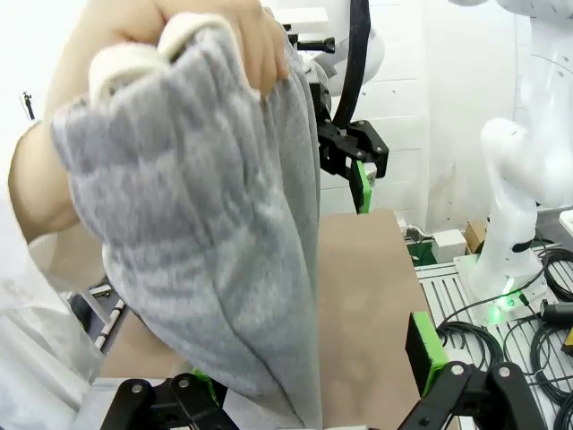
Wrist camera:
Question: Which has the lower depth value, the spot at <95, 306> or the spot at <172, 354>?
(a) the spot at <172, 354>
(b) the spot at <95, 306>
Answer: a

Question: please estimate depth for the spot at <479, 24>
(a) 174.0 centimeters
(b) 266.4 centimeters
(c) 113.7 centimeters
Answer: c

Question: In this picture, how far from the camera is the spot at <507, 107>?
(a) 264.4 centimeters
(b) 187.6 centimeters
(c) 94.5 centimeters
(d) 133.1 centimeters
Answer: d

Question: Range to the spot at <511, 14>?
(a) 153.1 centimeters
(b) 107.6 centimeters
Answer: b

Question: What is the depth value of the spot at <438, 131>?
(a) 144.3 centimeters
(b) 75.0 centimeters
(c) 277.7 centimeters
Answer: a

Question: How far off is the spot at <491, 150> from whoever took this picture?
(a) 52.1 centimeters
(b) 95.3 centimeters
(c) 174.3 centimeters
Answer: a

